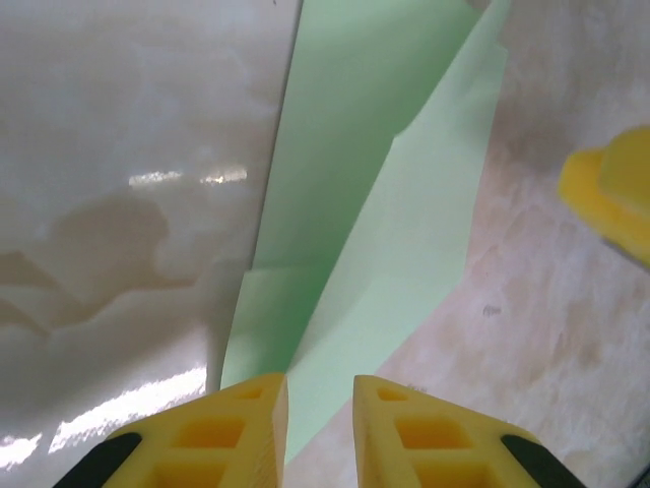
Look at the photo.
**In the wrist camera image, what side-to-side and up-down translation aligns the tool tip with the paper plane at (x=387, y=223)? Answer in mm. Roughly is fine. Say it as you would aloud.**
Right by twenty-three millimetres, up by eighteen millimetres.

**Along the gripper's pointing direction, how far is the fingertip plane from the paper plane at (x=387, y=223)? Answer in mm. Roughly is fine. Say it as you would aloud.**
Sixty-one millimetres.

